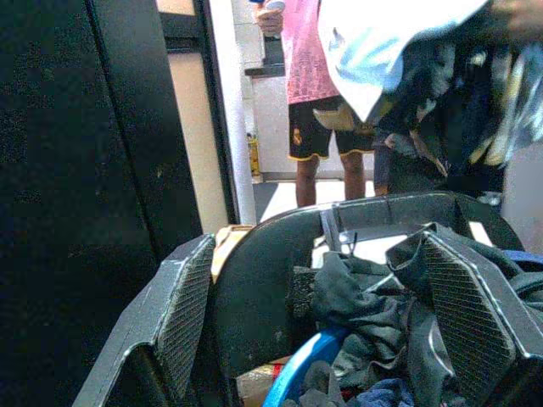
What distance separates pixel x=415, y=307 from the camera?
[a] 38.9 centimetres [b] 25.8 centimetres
[b] 25.8 centimetres
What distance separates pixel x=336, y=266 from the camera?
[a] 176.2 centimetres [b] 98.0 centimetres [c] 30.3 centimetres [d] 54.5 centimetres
[c] 30.3 centimetres
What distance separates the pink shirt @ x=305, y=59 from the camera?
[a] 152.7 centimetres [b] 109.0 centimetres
[b] 109.0 centimetres
